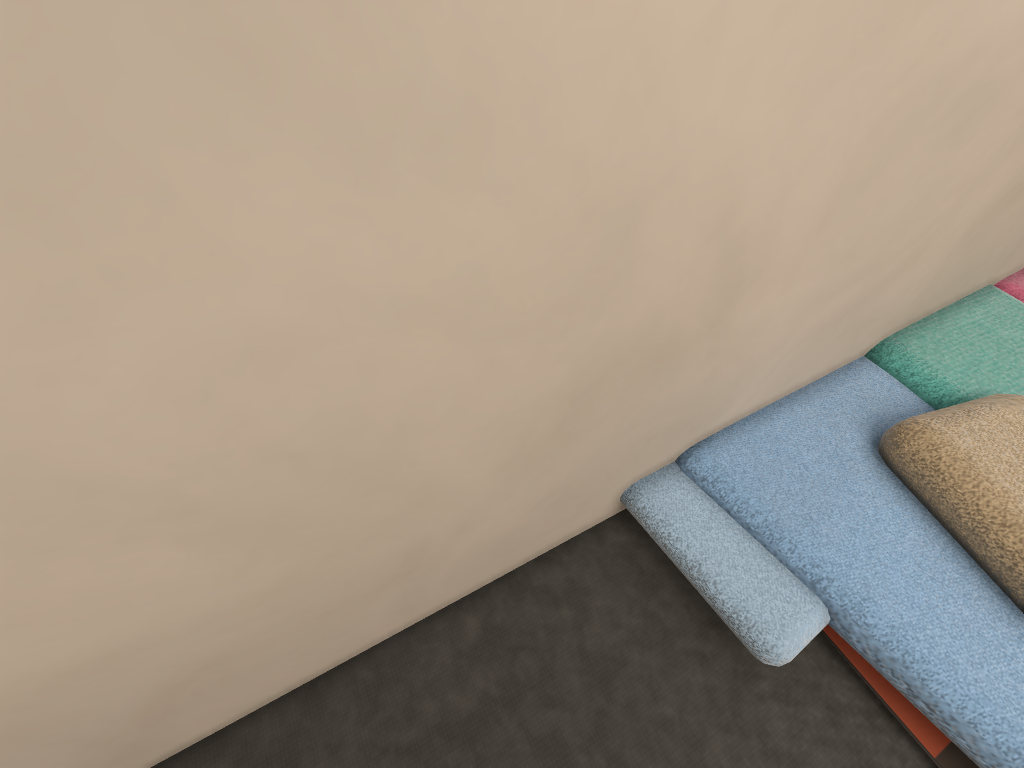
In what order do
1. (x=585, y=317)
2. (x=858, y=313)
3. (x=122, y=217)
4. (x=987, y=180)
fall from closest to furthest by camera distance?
(x=122, y=217)
(x=585, y=317)
(x=987, y=180)
(x=858, y=313)

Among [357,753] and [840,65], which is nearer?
[840,65]

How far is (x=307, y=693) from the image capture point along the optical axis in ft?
2.512

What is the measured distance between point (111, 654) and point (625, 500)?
0.765m

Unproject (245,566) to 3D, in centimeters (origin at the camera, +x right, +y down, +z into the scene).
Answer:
(-26.5, 18.1, 45.2)

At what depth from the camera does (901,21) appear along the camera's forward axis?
36.5cm

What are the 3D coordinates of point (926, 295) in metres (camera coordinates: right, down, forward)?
(0.878, -0.187, 0.962)

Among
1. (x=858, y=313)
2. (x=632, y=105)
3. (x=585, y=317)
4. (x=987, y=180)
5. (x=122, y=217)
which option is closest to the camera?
(x=122, y=217)

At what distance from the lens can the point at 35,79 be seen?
16.9 centimetres

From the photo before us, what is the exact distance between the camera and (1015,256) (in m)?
1.103

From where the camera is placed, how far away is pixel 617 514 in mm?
979

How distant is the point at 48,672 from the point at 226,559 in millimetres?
186

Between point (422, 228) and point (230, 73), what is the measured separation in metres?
0.118

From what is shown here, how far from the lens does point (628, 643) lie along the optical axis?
0.820 meters

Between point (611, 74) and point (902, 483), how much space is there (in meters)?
0.953

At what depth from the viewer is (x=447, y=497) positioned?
0.556 meters

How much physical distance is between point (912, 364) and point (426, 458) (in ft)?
3.639

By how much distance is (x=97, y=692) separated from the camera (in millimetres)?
481

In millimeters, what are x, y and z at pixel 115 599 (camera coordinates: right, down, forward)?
(-342, 186, 392)

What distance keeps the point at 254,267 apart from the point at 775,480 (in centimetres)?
90.2

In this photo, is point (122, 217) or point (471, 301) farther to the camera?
point (471, 301)

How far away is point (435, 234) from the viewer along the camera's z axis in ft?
0.969

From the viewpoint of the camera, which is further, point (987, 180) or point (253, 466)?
point (987, 180)
